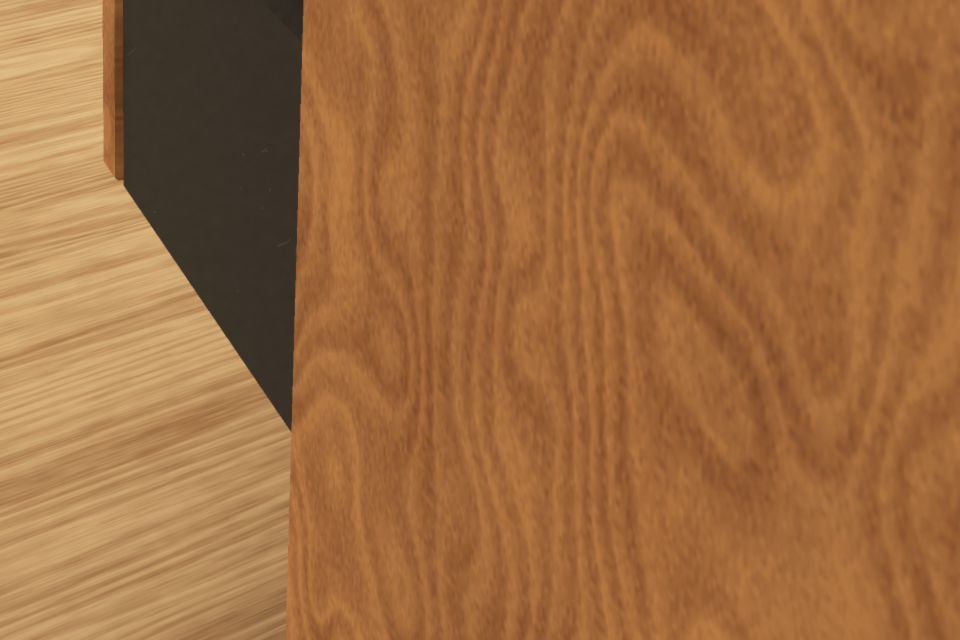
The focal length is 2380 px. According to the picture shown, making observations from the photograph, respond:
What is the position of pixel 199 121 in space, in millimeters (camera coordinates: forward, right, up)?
(491, -58, 41)

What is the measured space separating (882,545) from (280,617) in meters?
0.383

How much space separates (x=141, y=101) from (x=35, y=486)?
0.153 m

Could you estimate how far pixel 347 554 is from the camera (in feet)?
1.270

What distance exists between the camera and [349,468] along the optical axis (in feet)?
1.252

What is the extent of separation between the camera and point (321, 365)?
39.1 cm

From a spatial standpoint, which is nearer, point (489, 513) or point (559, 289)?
point (559, 289)

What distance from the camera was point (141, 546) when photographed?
0.623m

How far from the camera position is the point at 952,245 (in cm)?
20.9

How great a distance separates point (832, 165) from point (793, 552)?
0.135 feet

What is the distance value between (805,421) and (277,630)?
367mm

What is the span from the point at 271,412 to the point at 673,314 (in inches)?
17.53

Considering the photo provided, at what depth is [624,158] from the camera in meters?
0.271

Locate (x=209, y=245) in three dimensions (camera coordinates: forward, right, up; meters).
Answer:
(0.493, -0.056, 0.015)

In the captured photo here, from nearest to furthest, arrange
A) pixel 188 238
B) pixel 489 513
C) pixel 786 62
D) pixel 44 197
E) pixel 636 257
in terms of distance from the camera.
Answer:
pixel 786 62, pixel 636 257, pixel 489 513, pixel 188 238, pixel 44 197

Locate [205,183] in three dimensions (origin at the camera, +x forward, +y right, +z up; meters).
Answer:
(0.492, -0.057, 0.028)

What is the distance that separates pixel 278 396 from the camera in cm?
45.5

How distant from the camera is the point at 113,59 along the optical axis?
552 millimetres

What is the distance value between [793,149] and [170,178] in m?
0.302

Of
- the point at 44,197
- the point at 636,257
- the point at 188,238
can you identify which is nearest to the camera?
the point at 636,257

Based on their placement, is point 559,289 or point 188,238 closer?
point 559,289

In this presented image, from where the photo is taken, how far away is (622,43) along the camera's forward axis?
10.59 inches
